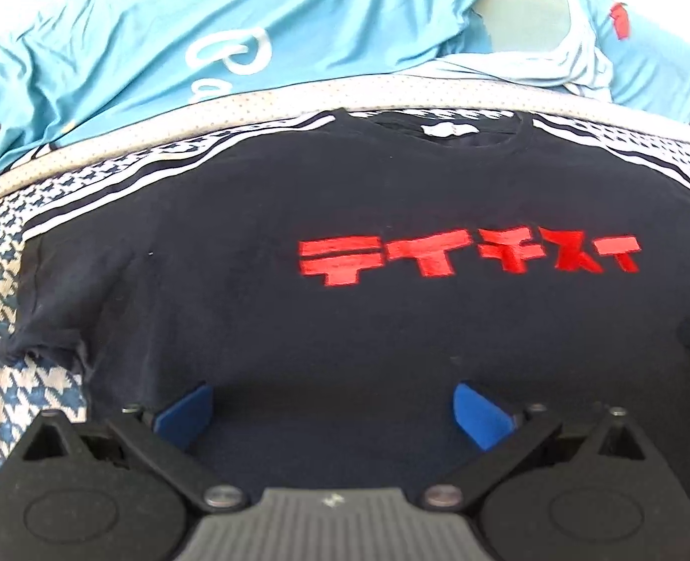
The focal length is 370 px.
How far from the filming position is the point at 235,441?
12.9 cm

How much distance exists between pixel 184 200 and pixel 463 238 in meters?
0.17

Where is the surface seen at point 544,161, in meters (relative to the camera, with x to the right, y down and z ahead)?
(0.150, -0.091, 0.242)

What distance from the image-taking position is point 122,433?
0.241 ft

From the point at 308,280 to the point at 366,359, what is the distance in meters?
0.05

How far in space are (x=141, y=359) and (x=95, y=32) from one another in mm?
319

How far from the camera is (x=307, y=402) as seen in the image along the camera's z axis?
140 mm

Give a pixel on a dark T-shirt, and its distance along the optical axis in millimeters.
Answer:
[275,314], 165 millimeters

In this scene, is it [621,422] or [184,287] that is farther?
[184,287]

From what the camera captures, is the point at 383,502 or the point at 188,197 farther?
the point at 188,197

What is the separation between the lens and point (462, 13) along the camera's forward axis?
0.28 meters

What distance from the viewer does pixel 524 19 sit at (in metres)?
0.29

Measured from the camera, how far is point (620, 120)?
33.1 cm

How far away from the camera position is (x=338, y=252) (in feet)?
0.62

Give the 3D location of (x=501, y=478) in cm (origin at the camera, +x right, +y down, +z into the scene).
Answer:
(3.2, 4.0, 6.3)

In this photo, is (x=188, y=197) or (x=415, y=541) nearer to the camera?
(x=415, y=541)

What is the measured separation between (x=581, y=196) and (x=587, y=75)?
230 mm

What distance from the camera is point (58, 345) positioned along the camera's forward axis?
0.448 ft
